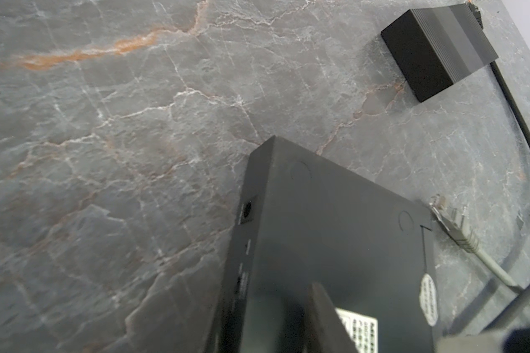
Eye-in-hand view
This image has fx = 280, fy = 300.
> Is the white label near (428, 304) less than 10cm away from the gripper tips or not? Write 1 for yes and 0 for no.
1
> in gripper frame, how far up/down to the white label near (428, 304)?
3.0cm down
